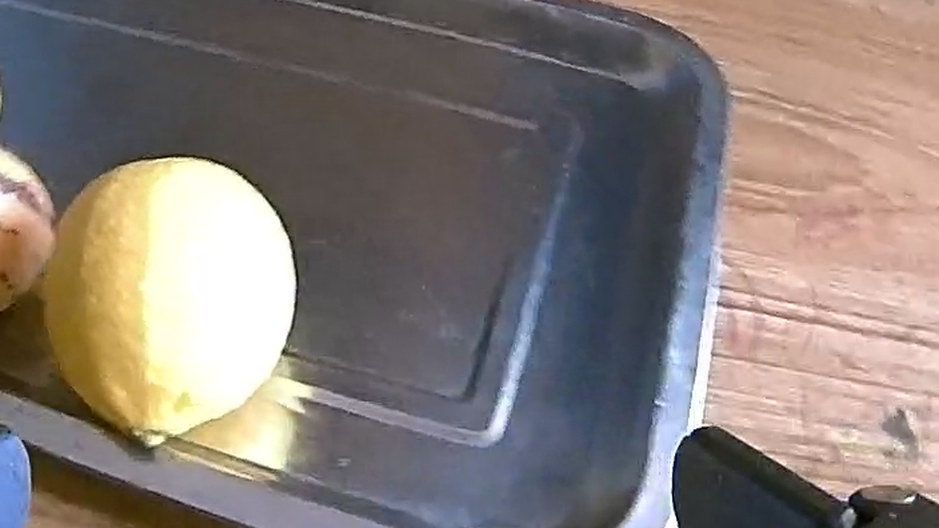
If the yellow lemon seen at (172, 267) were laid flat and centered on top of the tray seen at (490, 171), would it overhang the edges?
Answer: no
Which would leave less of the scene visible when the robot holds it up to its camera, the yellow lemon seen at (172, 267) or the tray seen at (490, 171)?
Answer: the tray
